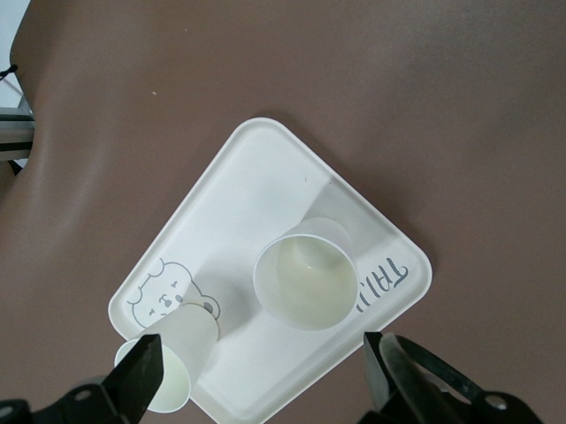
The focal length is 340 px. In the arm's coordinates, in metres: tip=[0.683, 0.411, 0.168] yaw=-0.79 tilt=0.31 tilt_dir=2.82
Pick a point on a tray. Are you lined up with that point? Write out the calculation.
Tray: pixel (263, 183)
Spot straight below the gripper: (320, 234)
Offset right in the image ≈ -0.053 m
Offset up in the image ≈ 0.046 m
Image right, in the arm's axes = (cos(yaw), sin(yaw)) = (cos(-0.79), sin(-0.79)) = (0.704, -0.710)
Image up, in the arm's axes = (-sin(yaw), cos(yaw)) = (0.710, 0.704)
Move = offset right × image right + offset up × image up = -0.053 × (0.704, -0.710) + 0.046 × (0.710, 0.704) = (-0.005, 0.070) m
Goal = tip + move = (0.683, 0.411) + (-0.005, 0.070) = (0.678, 0.481) m
Distance to move = √((-0.005)² + 0.070²) = 0.070 m
Lined up (within 0.02 m)? 0.070 ≥ 0.02, so no
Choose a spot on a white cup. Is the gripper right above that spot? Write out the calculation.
White cup: pixel (187, 330)
Spot straight below the gripper: (320, 234)
Offset right in the image ≈ -0.116 m
Offset up in the image ≈ -0.089 m
Image right, in the arm's axes = (cos(yaw), sin(yaw)) = (cos(-0.79), sin(-0.79)) = (0.704, -0.710)
Image up, in the arm's axes = (-sin(yaw), cos(yaw)) = (0.710, 0.704)
Move = offset right × image right + offset up × image up = -0.116 × (0.704, -0.710) + (-0.089) × (0.710, 0.704) = (-0.145, 0.020) m
Goal = tip + move = (0.683, 0.411) + (-0.145, 0.020) = (0.538, 0.431) m
Distance to move = √((-0.145)² + 0.020²) = 0.146 m
Lined up (within 0.02 m)? 0.146 ≥ 0.02, so no
